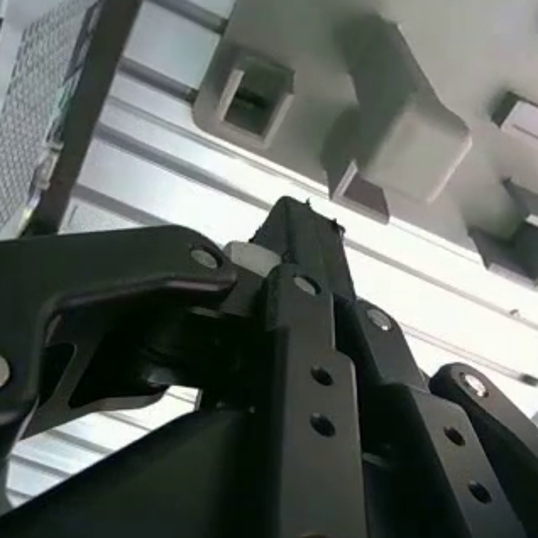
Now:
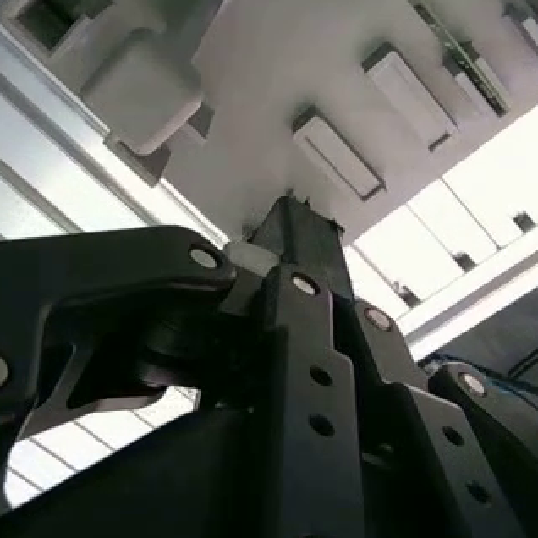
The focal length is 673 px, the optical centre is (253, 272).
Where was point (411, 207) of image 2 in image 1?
out of view
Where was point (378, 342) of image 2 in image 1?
on the gripper
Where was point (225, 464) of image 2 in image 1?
on the gripper
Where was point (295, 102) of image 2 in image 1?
[488, 95]
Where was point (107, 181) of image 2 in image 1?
hidden
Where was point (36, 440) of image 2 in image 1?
hidden
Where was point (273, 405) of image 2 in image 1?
on the gripper
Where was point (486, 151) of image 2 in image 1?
out of view
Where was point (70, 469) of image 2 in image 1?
hidden
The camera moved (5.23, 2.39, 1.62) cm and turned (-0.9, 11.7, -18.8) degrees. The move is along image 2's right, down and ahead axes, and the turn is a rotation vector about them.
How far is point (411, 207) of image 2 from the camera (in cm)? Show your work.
In image 1: out of view, so can't triangulate
Depth ≈ 38.0 cm
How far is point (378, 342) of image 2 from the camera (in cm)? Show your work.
In image 1: it moves with the camera, so can't triangulate
Depth ≈ 12.3 cm
